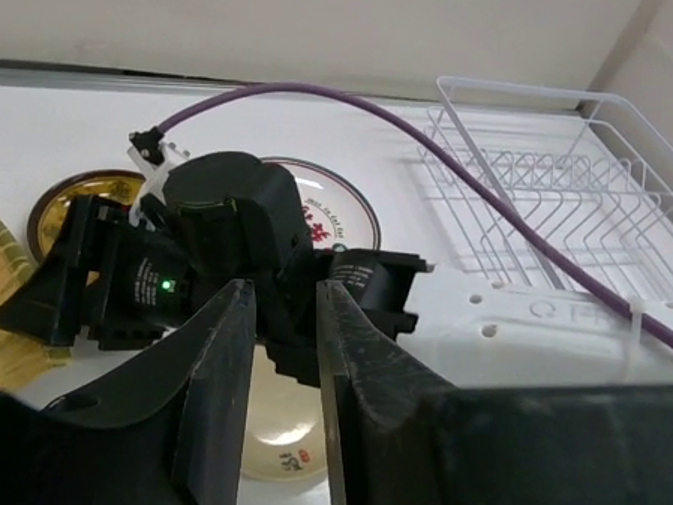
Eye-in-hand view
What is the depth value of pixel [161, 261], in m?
0.362m

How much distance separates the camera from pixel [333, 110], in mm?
763mm

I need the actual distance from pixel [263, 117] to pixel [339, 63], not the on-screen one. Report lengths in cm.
15.7cm

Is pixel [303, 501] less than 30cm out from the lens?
no

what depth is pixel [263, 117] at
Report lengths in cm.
70.5cm

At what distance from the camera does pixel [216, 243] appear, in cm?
30.8cm

